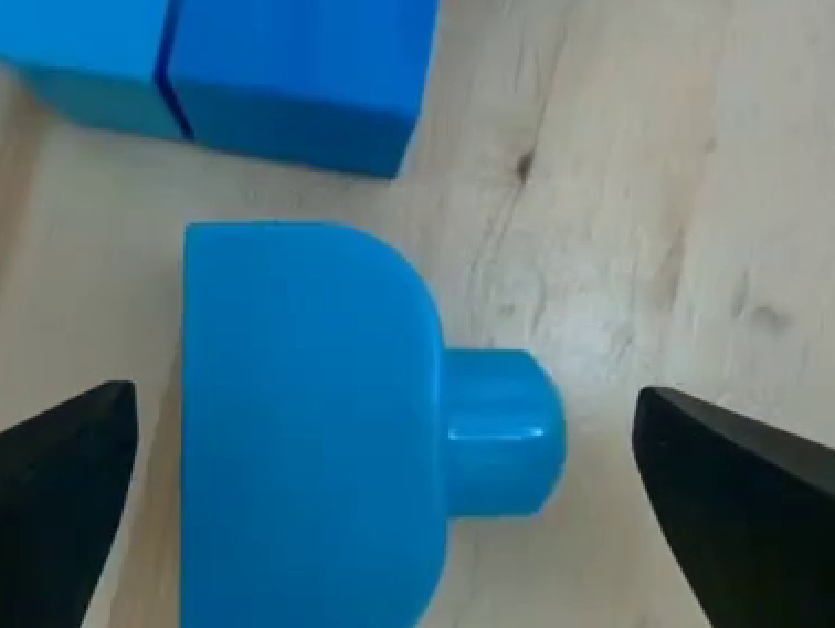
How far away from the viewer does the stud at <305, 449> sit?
3.9 inches

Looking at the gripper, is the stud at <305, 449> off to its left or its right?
left

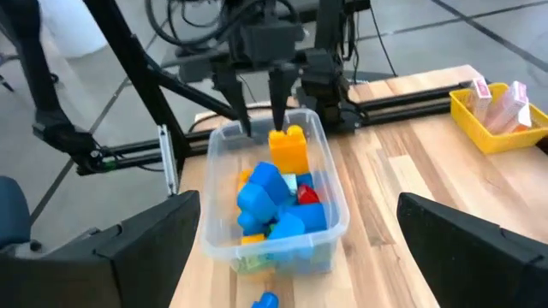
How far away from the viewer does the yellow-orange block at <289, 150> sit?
19.4 inches

